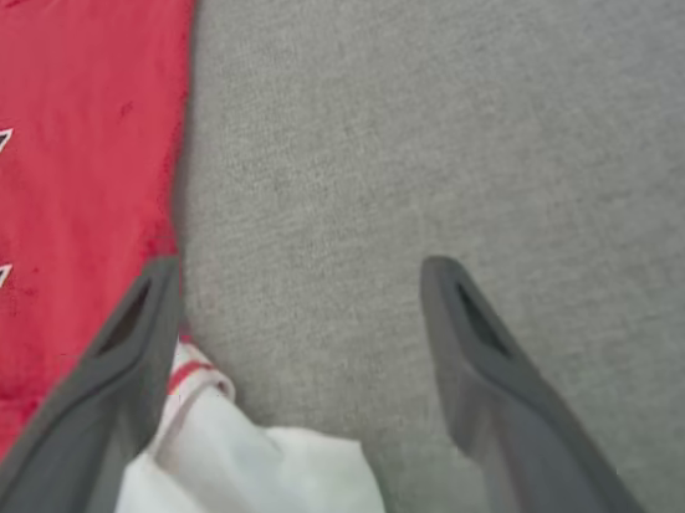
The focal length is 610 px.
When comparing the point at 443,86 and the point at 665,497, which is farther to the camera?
the point at 443,86

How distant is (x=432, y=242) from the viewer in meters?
0.170

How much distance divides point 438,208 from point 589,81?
60 millimetres

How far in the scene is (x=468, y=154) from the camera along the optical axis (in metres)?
0.181

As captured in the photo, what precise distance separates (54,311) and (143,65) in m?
0.116

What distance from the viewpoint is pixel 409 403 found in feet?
0.498

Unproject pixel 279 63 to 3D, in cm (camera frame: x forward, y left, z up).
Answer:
(22.9, 2.4, 7.4)

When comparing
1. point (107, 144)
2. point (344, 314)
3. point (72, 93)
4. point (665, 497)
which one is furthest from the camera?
point (72, 93)

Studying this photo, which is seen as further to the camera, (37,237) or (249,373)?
(37,237)

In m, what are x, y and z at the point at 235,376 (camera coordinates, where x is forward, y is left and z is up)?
(0.168, 0.030, -0.034)

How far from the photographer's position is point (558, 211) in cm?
16.4

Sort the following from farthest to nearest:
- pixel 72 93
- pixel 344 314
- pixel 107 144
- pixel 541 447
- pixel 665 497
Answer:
pixel 72 93 > pixel 107 144 > pixel 344 314 > pixel 665 497 > pixel 541 447

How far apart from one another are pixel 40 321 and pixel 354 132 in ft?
0.401

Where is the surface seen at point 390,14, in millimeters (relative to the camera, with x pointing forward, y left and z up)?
(225, -18, 91)

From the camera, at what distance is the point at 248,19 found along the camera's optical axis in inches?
10.00

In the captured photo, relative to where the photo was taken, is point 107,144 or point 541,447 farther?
point 107,144

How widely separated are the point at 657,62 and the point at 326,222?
107 millimetres

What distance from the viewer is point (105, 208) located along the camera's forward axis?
0.700ft

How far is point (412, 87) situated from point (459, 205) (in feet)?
0.168

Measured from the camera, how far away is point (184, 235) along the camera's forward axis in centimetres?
19.8

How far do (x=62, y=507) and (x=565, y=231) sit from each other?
13.6 cm

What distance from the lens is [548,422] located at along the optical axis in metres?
0.075

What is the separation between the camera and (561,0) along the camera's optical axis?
0.668 feet
